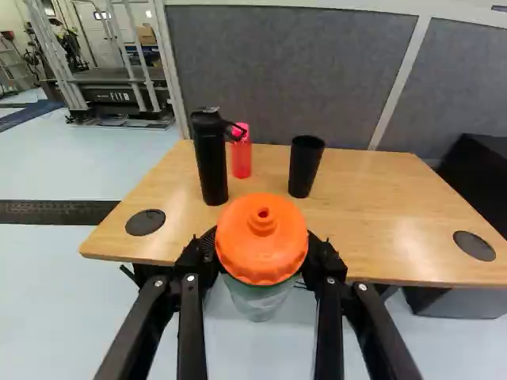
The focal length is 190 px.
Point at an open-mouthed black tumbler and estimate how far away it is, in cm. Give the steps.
Pixel: (305, 167)
Endpoints: (295, 196), (310, 136)
Size in pixels = √((310 - 295)² + (196 - 136)²) = 62 px
Physical size ≈ 17.8 cm
Depth = focal length × physical size / size in pixels = 190 × 17.8 / 62 = 54.5 cm
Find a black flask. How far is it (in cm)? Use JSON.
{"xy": [211, 162], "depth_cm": 45.4}
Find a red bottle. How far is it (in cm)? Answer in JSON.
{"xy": [241, 157], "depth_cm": 61.1}
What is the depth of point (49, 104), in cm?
342.3
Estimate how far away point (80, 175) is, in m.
1.777
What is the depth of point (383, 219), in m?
0.523
